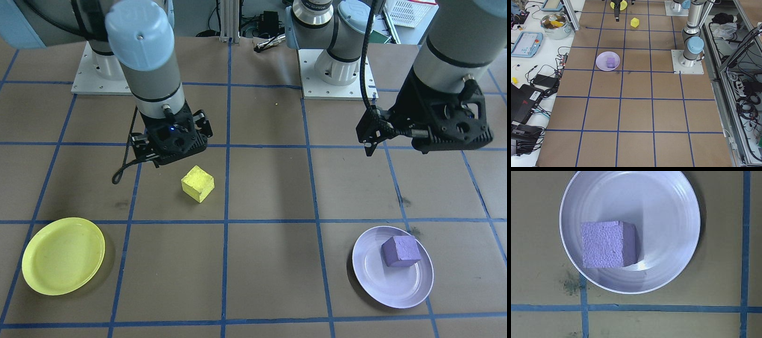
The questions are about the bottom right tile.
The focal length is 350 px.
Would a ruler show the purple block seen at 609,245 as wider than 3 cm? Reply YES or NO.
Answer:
YES.
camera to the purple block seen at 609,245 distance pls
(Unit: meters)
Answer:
About 0.445 m.
